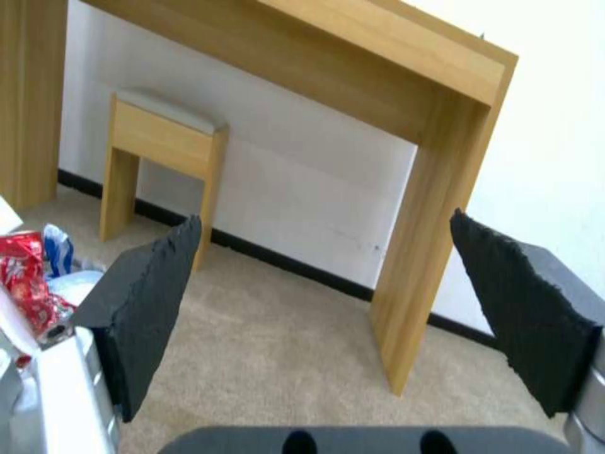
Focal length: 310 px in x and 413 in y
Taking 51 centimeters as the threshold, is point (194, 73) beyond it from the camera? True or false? True.
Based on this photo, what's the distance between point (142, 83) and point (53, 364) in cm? 135.7
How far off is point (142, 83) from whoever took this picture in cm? 120.4
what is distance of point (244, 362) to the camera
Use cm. 85.3
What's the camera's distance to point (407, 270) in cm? 102.3
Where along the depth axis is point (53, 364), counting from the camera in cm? 6.3
